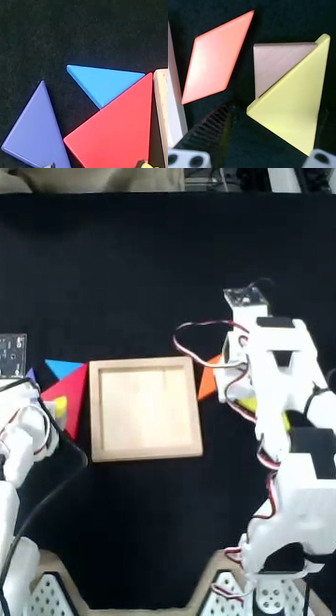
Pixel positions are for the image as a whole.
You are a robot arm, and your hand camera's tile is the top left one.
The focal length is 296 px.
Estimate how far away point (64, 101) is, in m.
0.181
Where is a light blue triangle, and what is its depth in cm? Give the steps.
Location: (102, 82)
Endpoints: (101, 108), (106, 68)
Apparent size = sqrt((106 - 101)^2 + (108 - 68)^2) = 40 px
Physical size: about 2.5 cm
Distance from the camera = focal length * physical size / apparent size = 296 * 2.5 / 40 = 18.5 cm
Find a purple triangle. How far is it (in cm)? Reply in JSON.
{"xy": [37, 135], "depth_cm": 16.6}
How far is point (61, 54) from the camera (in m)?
0.189
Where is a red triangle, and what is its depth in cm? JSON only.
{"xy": [114, 142], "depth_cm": 16.6}
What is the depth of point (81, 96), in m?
0.182
